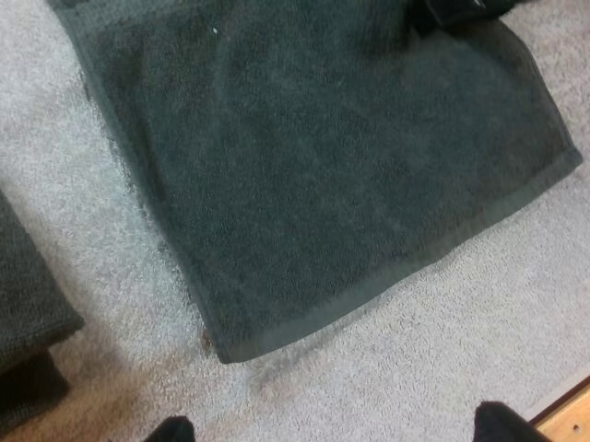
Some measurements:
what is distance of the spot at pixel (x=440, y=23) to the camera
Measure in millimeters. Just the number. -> 359
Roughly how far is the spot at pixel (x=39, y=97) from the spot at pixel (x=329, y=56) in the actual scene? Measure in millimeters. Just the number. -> 168
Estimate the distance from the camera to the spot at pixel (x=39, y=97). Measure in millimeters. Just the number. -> 308
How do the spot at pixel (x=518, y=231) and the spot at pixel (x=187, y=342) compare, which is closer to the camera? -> spot at pixel (x=187, y=342)
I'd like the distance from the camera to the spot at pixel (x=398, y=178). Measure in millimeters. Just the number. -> 346
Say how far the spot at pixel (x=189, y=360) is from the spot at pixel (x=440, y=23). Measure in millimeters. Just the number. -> 256
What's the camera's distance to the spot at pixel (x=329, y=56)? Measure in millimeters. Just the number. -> 347
